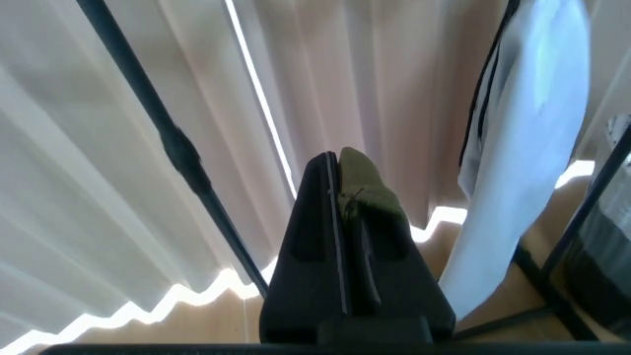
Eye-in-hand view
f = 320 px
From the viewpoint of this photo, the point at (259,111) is 58.0 cm away.
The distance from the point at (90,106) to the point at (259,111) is 27.2 cm.
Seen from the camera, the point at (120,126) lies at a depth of 54.4 cm.
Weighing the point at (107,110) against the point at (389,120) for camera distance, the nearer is the point at (107,110).
